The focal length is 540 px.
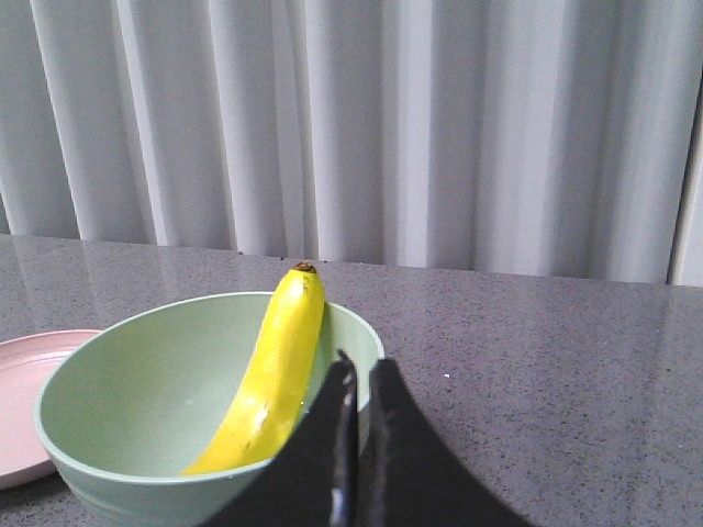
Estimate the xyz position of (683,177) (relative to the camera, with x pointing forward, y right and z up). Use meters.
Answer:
(0.622, 0.376, 0.086)

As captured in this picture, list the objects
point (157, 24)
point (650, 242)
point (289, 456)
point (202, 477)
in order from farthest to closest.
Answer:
point (157, 24), point (650, 242), point (202, 477), point (289, 456)

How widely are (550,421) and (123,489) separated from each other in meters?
0.308

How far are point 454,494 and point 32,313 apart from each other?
0.688 metres

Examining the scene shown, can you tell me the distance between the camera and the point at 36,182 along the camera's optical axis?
885 mm

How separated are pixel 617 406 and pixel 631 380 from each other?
4.3 cm

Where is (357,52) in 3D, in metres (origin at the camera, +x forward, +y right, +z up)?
(0.673, 0.002, 0.249)

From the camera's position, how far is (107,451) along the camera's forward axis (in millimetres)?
331

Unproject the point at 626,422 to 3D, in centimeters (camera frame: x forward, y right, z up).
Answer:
(41.0, 20.4, -12.8)

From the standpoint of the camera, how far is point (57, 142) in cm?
84.9

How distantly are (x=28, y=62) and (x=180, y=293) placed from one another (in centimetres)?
44.8

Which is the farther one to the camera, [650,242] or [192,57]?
[192,57]

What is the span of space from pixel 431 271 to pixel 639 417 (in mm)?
331

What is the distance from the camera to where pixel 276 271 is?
73.5cm

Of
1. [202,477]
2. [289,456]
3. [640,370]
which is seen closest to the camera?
[289,456]

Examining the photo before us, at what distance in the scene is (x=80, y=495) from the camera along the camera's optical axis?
259 millimetres

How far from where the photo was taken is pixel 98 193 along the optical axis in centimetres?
86.1

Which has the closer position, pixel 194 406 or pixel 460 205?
pixel 194 406

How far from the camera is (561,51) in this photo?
1.962 ft

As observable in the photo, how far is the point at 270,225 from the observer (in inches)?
31.21

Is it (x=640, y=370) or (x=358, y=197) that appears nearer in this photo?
(x=640, y=370)

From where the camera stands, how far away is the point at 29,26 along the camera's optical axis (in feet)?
2.570

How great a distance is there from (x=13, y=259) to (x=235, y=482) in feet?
2.437
